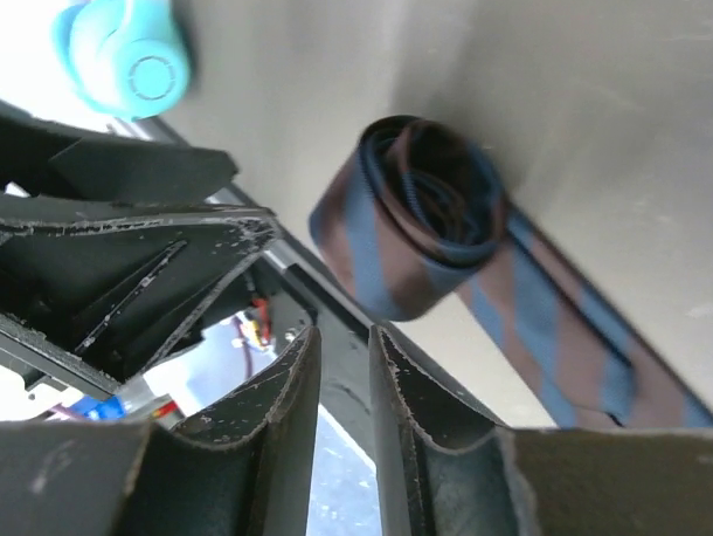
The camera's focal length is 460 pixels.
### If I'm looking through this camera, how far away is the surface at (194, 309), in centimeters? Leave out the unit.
16.7

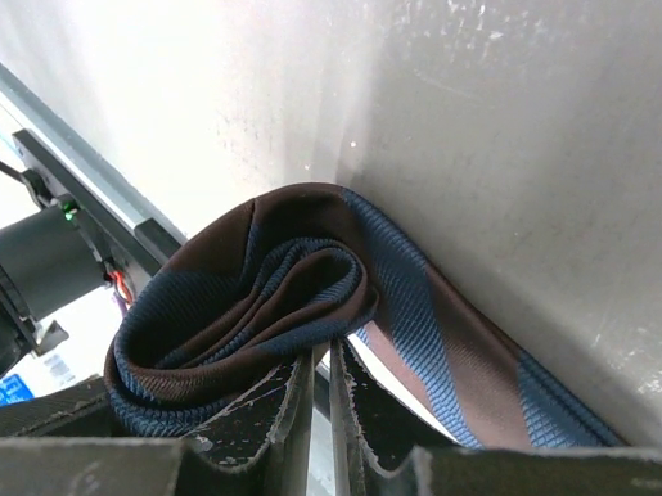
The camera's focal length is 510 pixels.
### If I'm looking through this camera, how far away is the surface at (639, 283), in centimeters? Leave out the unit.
9.3

